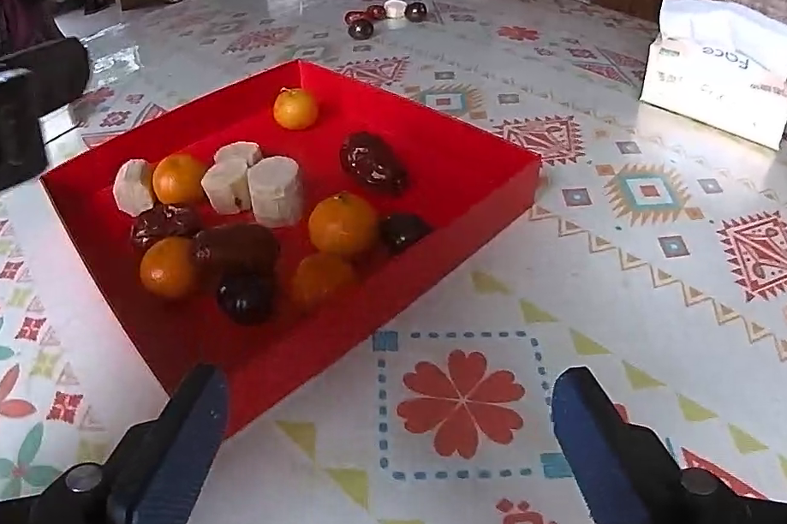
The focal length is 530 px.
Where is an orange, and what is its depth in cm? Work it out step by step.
Location: (342, 226)
Opposite edges: (310, 215), (377, 232)
Span in pixels = sqrt((377 - 310)^2 + (232 - 215)^2) = 69 px
Actual span: about 3.6 cm
Depth = focal length * actual span / span in pixels = 530 * 3.6 / 69 = 27.7 cm
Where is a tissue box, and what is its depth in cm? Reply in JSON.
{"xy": [718, 87], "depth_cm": 36.9}
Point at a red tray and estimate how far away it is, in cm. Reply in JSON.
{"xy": [470, 180], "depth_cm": 33.0}
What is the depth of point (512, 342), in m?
0.235
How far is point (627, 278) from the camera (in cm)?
26.2
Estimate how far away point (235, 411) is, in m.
0.194
